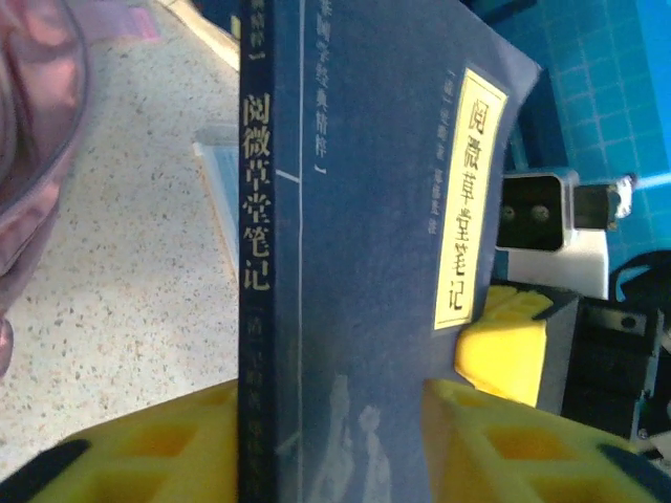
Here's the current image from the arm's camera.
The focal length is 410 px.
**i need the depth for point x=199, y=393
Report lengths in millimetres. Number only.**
81

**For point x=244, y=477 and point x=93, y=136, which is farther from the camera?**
point x=93, y=136

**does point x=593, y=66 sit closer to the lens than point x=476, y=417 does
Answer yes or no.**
no

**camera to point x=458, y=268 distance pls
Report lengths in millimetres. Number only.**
149

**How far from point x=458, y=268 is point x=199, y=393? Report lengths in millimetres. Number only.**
102

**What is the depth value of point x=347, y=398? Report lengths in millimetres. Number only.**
99

